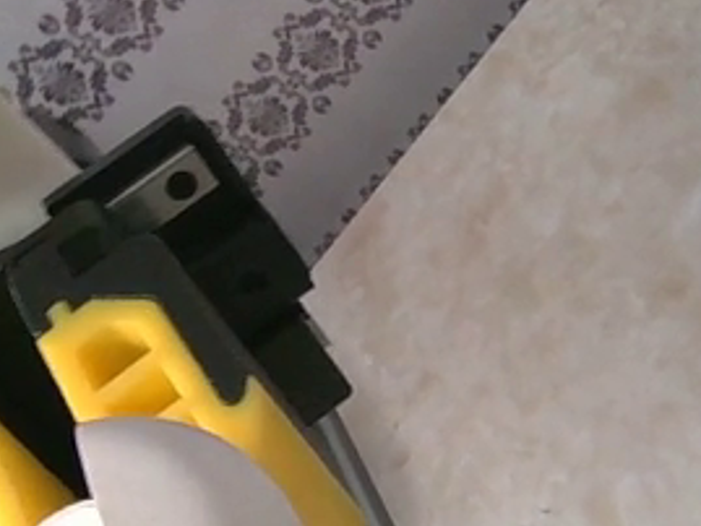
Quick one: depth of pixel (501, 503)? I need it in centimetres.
~50.6 centimetres

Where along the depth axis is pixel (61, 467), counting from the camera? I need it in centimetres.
~19.4 centimetres

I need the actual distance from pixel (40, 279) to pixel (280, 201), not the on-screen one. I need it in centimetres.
~61.7 centimetres

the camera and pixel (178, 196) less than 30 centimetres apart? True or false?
True

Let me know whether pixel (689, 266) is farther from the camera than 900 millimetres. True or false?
False

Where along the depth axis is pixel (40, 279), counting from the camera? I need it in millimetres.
~174 millimetres

